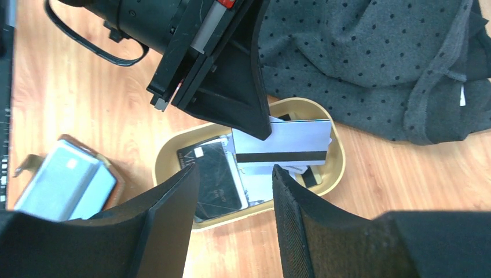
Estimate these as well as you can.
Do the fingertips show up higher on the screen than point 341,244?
Yes.
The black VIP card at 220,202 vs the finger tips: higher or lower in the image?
Lower.
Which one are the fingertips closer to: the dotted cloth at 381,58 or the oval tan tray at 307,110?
The oval tan tray.
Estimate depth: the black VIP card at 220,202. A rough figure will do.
272 millimeters.
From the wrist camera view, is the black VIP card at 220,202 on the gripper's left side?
Yes.
